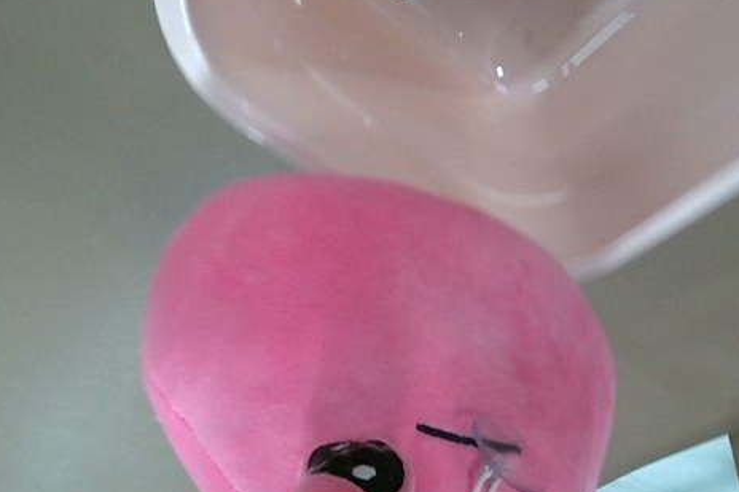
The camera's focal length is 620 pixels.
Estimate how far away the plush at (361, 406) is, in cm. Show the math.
True span: about 14.5 cm
Edges: (197, 482), (586, 304)
Span in pixels = sqrt((586 - 197)^2 + (482 - 304)^2) = 428 px
Depth = focal length * true span / span in pixels = 620 * 14.5 / 428 = 21.0 cm
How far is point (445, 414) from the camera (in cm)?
18.0
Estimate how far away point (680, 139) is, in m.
0.293
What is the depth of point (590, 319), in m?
0.220
